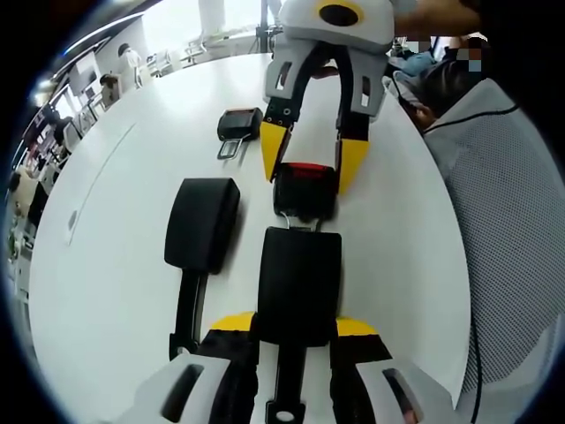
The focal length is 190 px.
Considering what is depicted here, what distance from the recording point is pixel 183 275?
0.403 feet

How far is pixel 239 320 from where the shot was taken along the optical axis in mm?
91

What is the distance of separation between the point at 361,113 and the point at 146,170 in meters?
0.250

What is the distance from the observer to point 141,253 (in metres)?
0.138

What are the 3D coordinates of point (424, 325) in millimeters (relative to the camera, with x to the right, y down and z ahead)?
(117, 87, 114)

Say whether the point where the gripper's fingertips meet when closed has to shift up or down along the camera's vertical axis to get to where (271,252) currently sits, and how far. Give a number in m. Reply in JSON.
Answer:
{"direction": "up", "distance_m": 0.042}

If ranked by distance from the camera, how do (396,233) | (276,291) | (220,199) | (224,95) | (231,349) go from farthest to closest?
(224,95), (396,233), (220,199), (276,291), (231,349)

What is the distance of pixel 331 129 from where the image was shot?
0.685ft

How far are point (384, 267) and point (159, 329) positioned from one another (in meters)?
0.196

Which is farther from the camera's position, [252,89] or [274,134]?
[252,89]

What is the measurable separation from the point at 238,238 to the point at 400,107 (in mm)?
365

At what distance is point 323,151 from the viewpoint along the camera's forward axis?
19.1 centimetres

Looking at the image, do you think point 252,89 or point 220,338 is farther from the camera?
point 252,89

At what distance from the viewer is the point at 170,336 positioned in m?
0.102

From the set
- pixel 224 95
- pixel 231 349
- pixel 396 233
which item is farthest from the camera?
pixel 224 95

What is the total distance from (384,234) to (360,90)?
0.124 m

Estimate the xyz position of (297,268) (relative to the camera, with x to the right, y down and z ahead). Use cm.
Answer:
(0.4, 2.6, 11.0)

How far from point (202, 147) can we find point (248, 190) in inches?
3.72

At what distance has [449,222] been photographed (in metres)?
0.157

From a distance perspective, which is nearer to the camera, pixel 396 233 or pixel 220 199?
pixel 220 199

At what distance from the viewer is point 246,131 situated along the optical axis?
18.5 cm

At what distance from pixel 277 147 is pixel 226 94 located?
231 millimetres

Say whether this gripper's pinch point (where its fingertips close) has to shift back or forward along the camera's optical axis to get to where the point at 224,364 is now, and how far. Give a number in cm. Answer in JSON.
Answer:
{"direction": "back", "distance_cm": 6.0}

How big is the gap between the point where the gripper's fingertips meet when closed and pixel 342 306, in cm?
3.7

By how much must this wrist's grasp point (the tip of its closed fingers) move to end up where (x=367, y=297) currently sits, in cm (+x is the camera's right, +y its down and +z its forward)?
(5.7, -0.3, 1.3)

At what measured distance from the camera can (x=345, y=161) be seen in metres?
0.137

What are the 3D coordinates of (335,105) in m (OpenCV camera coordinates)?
(0.071, -0.184, 0.238)
